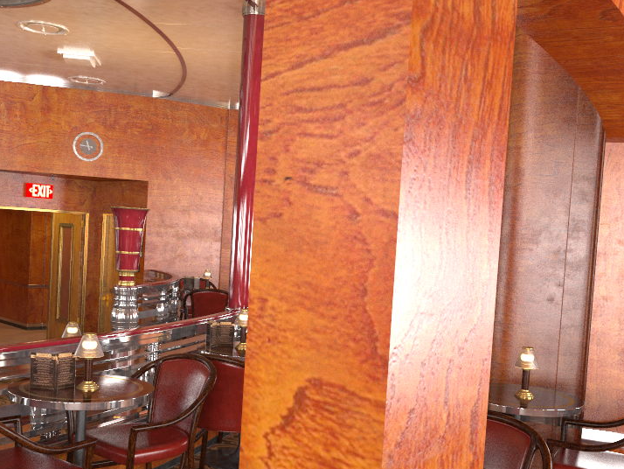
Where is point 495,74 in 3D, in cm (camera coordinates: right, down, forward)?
(30, -26, 127)

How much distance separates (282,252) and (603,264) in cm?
331

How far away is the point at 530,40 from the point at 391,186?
12.6 ft

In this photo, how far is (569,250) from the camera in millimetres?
4453

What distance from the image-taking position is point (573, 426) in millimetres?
4415

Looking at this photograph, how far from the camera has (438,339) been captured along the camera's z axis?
45.7 inches

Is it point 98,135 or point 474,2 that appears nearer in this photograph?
point 474,2

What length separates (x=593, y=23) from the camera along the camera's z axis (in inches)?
78.3

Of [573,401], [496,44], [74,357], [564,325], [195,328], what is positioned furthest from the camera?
[195,328]

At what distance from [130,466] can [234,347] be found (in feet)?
5.22

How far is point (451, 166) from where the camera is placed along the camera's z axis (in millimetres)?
1165

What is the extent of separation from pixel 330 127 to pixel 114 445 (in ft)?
9.22

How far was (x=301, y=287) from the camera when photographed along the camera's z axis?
115cm

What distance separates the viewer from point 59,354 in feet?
11.3

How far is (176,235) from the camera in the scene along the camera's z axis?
1064cm

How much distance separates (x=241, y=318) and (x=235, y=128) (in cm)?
646

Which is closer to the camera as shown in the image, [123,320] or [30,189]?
[123,320]

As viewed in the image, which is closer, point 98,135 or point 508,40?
point 508,40

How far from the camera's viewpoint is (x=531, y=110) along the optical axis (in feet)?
14.9

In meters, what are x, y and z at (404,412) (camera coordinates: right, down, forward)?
(0.13, 0.25, 1.09)

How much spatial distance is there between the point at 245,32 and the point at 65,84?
475 cm

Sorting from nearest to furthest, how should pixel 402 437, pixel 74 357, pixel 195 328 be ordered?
pixel 402 437, pixel 74 357, pixel 195 328

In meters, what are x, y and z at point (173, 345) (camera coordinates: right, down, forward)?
(-0.86, 0.69, 4.79)
